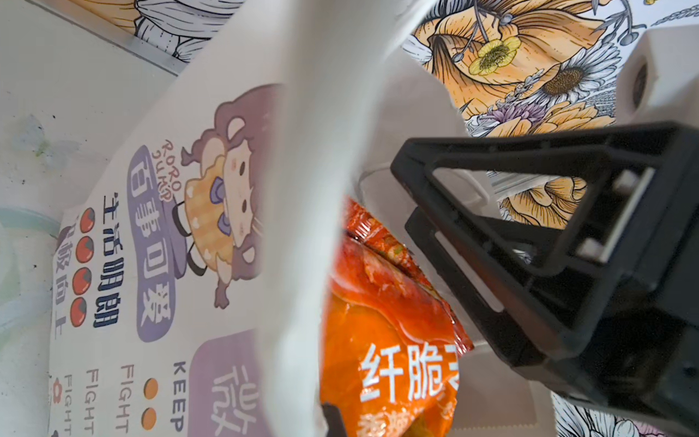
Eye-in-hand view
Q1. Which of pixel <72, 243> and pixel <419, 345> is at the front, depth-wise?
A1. Pixel <419, 345>.

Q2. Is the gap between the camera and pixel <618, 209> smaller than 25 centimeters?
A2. Yes.

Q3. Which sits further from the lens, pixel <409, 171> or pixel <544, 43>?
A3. Pixel <544, 43>.

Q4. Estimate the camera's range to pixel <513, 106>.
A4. 60.9 centimeters.

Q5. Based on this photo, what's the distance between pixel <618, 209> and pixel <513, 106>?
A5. 55.7 centimeters.

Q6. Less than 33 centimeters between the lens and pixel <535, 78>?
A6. No.

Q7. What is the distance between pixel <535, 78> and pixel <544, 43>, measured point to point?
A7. 6.4 centimeters.

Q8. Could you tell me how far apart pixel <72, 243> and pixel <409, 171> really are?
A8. 19.9 centimeters.

